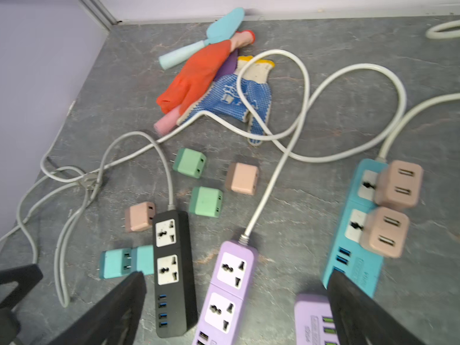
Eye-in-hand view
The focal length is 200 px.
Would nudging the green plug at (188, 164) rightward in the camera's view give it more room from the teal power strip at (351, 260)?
No

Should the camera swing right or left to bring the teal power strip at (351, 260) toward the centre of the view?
Right

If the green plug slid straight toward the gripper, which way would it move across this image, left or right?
Right

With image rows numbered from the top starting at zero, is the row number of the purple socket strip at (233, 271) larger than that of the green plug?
Yes

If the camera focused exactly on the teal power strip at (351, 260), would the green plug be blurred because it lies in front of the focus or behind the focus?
Behind the focus

